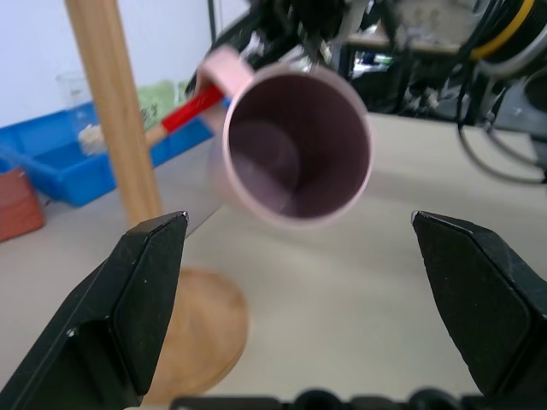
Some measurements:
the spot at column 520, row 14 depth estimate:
10.0 inches.
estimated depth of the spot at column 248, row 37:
9.1 inches.
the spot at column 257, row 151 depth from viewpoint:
8.8 inches.
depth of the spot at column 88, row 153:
22.4 inches.
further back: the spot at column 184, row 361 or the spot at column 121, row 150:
The spot at column 184, row 361.
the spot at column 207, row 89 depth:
7.7 inches.
